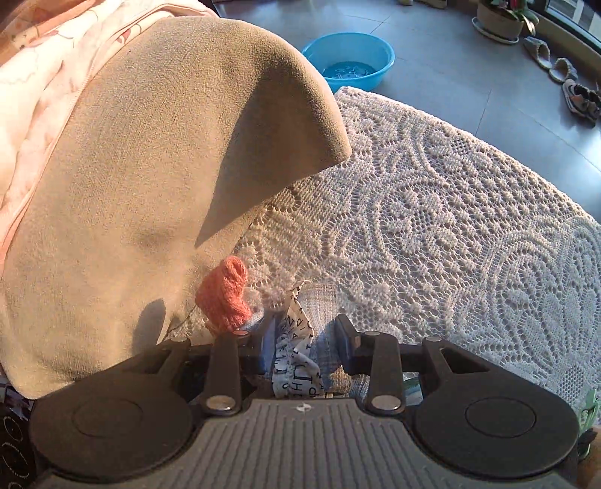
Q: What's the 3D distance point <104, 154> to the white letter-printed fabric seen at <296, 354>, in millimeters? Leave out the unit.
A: 129
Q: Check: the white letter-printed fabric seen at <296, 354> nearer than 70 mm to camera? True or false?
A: False
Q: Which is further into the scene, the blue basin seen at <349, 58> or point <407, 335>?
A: blue basin seen at <349, 58>
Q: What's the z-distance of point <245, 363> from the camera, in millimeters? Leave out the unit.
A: 82
